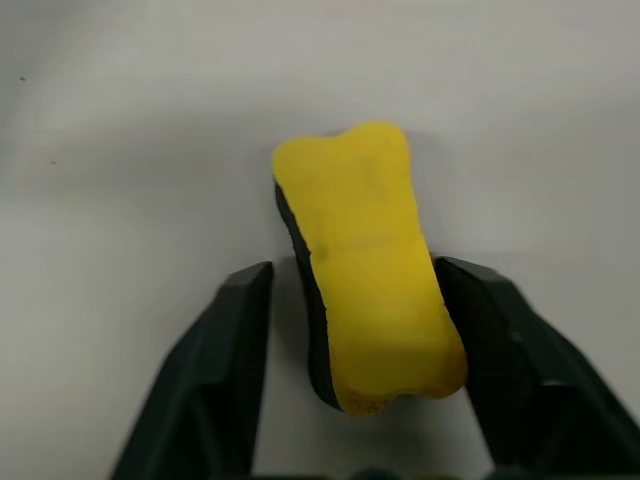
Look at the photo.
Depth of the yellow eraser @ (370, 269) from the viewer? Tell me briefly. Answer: 93 millimeters or so.
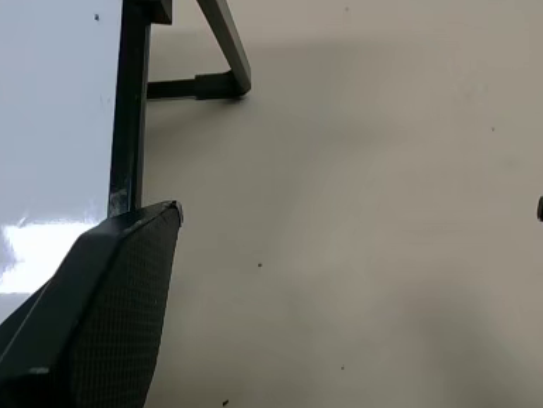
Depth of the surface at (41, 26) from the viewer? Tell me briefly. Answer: 131 millimeters or so.
